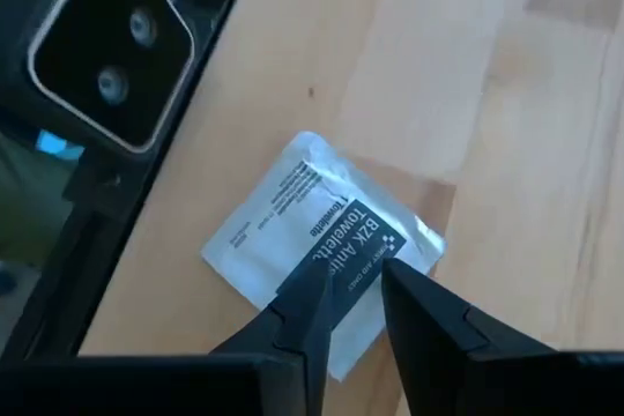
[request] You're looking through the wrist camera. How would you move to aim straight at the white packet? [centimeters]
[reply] 1.3 centimeters to the left, then 1.7 centimeters up
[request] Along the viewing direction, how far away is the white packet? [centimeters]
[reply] 10.8 centimeters
